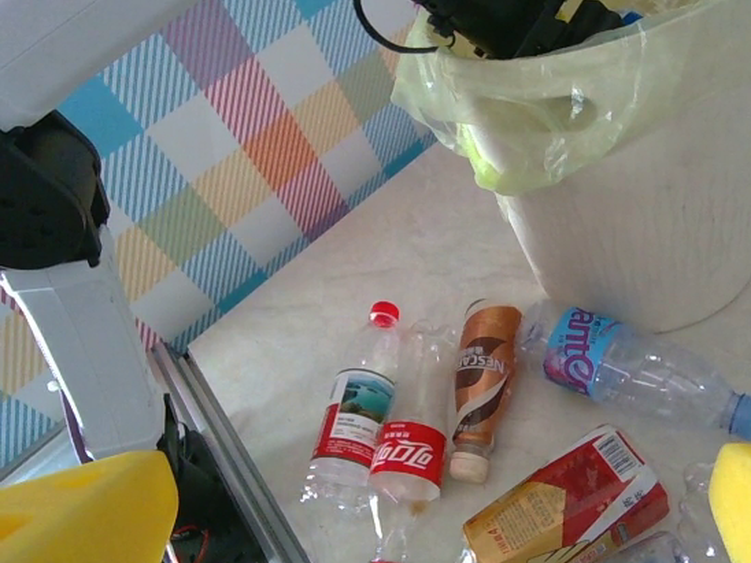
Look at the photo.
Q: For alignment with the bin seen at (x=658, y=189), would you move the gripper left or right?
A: Right.
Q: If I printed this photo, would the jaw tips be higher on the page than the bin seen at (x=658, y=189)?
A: No.
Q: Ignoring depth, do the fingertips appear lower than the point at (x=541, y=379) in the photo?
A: Yes.
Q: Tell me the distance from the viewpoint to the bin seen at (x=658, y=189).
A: Around 14.2 inches.
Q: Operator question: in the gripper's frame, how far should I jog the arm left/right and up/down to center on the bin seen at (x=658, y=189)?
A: Right by 5.9 inches / down by 1.4 inches.
